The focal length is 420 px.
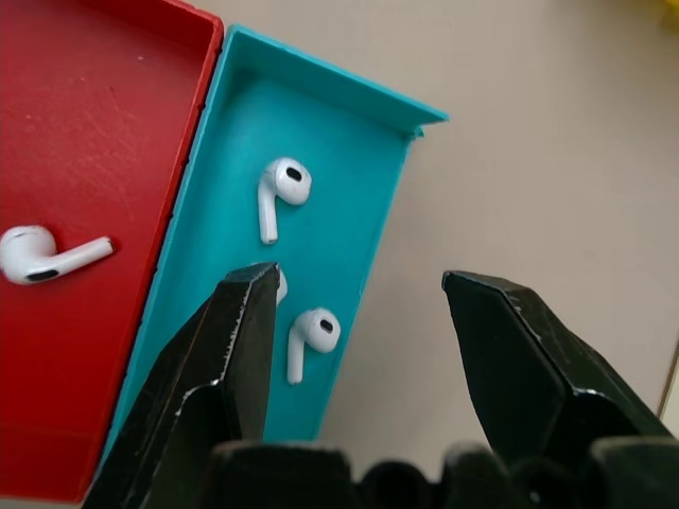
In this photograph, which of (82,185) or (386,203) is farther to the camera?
(386,203)

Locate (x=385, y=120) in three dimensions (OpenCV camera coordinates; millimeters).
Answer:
(18, -48, 150)

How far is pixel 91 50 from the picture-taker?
13.2cm

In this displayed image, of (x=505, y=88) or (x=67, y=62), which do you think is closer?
(x=67, y=62)

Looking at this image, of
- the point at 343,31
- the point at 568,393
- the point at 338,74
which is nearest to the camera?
the point at 568,393

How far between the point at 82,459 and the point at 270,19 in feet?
0.528

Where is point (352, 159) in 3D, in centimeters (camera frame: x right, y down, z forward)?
(0.7, -3.5, 15.5)

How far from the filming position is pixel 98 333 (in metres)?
0.141

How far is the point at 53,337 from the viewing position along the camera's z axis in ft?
0.451

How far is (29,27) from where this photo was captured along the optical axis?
0.127 meters

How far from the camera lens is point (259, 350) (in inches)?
3.02

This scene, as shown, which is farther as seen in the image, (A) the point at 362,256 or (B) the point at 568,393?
(A) the point at 362,256

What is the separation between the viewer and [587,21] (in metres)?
0.176

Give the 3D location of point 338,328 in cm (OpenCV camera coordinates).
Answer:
(0.2, 2.7, 15.5)

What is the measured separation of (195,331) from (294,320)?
88mm

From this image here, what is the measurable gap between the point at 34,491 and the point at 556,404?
143 millimetres

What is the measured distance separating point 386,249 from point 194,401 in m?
0.113

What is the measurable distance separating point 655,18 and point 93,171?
0.790 ft

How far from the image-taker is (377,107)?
14.0 cm

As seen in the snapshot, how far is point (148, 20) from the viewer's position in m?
0.125

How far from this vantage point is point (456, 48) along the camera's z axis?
0.163 meters

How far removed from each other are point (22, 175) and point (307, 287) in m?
0.100

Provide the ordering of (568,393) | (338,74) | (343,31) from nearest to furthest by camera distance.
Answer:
(568,393) → (338,74) → (343,31)
